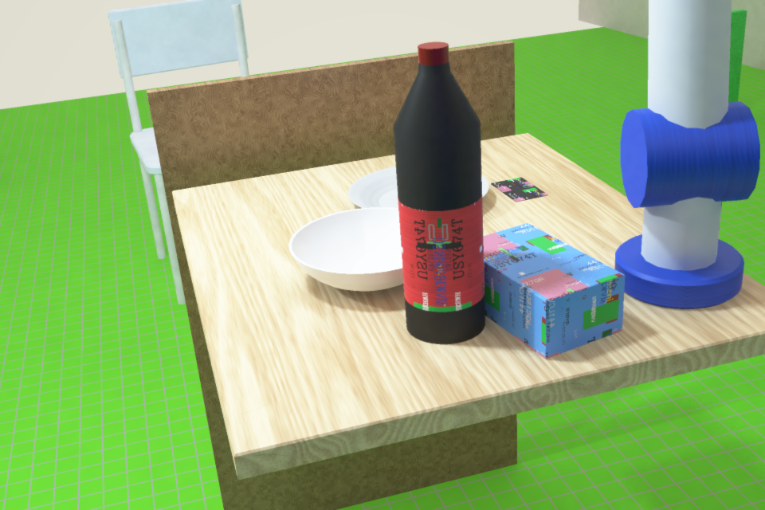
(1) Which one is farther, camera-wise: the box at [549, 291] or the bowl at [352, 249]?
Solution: bowl
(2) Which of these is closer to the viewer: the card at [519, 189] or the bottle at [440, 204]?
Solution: bottle
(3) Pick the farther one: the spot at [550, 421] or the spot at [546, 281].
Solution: spot at [550, 421]
